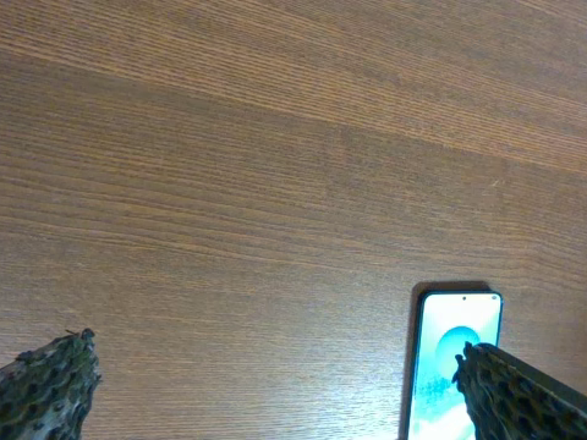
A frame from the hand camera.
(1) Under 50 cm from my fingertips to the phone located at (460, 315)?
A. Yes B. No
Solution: A
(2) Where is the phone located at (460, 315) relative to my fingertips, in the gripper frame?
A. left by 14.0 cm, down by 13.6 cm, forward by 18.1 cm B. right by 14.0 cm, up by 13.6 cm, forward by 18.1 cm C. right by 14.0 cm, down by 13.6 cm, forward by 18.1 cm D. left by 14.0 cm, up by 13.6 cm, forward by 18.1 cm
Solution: C
